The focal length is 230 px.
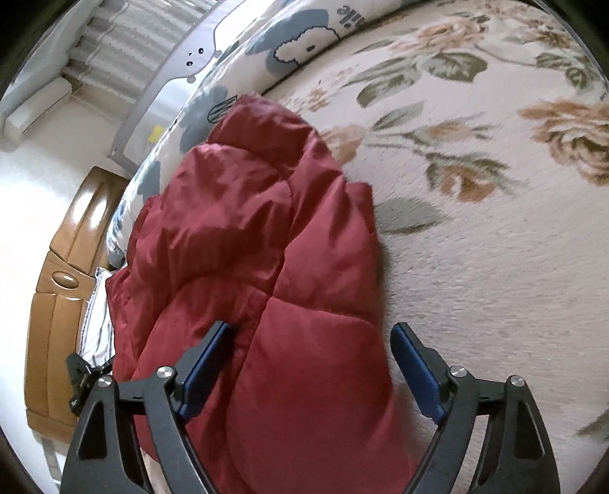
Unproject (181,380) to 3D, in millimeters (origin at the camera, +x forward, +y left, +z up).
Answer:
(68, 47, -44)

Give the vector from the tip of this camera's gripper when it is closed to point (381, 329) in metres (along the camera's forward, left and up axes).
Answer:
(0.007, -0.044, -0.006)

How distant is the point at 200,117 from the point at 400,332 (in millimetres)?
683

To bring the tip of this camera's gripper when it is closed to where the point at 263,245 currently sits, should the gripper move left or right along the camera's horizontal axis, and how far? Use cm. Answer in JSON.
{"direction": "left", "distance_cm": 2.7}

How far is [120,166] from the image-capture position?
4.002 feet

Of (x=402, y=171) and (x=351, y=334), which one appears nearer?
(x=351, y=334)

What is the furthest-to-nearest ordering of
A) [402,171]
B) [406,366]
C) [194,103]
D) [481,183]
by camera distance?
[194,103]
[402,171]
[481,183]
[406,366]

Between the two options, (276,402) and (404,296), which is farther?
(404,296)

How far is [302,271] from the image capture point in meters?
0.120

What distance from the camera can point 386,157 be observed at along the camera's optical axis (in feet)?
0.591

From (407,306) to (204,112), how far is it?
661mm

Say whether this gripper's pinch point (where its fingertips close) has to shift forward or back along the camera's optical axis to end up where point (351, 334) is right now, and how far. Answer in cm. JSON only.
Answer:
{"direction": "back", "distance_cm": 2.1}

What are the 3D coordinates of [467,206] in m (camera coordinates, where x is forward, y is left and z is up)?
(0.123, -0.102, 0.035)

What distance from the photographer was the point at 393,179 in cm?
16.9

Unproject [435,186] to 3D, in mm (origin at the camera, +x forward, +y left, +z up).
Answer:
(143, -90, 53)

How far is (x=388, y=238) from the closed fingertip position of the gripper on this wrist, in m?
0.080

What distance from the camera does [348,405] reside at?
9.7 cm

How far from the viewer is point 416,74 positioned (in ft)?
0.618

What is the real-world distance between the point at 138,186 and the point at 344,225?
96.3 centimetres

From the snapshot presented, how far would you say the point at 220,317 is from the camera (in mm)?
125

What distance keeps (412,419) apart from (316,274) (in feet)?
0.329

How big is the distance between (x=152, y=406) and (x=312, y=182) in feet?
0.455

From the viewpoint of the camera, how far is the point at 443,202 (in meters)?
0.136

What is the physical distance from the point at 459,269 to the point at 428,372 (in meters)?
0.072

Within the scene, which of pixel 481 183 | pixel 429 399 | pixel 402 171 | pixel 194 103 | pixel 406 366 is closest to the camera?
pixel 429 399

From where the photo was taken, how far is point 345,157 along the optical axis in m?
0.212

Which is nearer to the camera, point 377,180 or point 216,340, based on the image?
point 216,340
